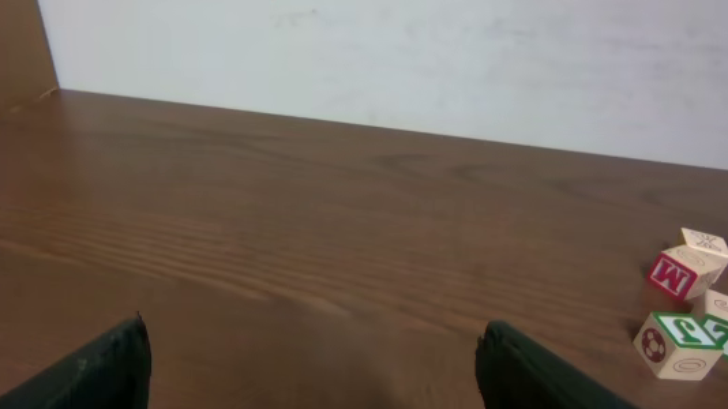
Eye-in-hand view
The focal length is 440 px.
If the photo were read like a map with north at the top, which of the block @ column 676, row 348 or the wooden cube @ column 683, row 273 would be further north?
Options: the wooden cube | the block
the wooden cube
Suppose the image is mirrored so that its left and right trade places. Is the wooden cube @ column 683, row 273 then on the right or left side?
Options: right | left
left
